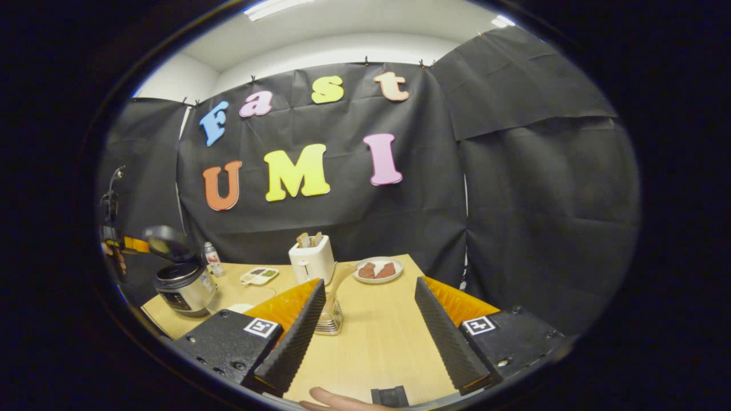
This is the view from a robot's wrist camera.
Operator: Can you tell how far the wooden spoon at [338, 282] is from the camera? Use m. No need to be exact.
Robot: 0.39 m
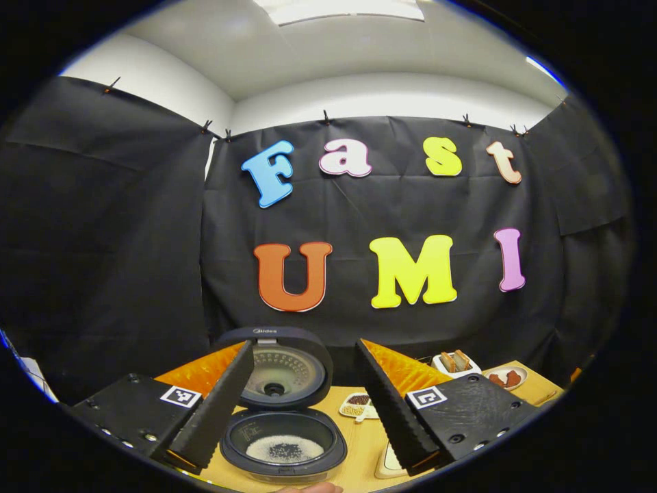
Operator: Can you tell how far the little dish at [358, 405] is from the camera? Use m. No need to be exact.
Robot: 0.52 m
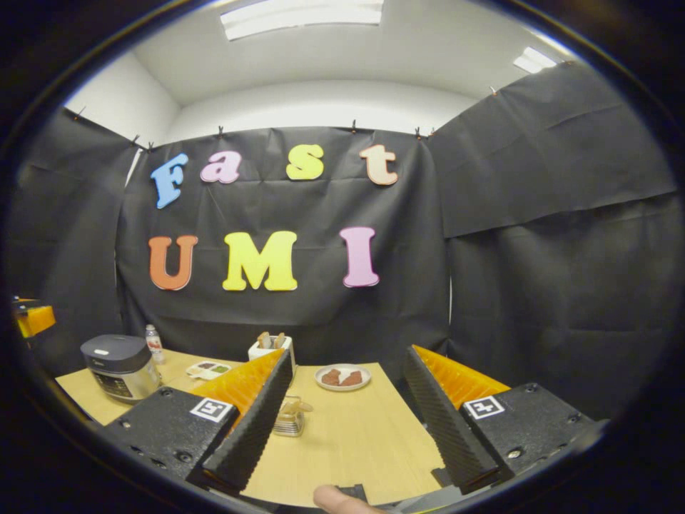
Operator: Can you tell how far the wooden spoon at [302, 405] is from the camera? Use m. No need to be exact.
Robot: 0.34 m
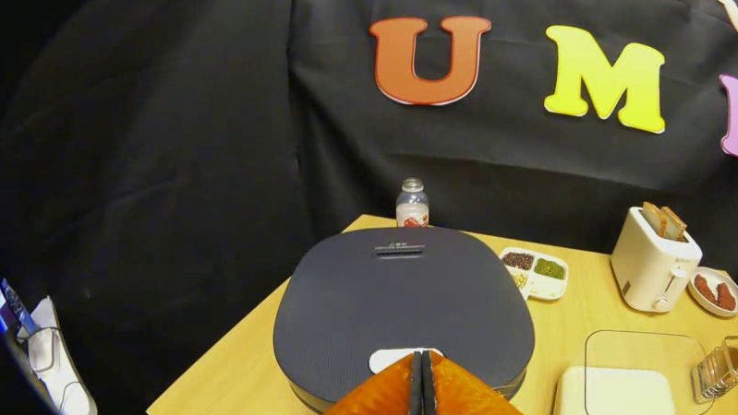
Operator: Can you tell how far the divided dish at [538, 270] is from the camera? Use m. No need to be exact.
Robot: 0.50 m
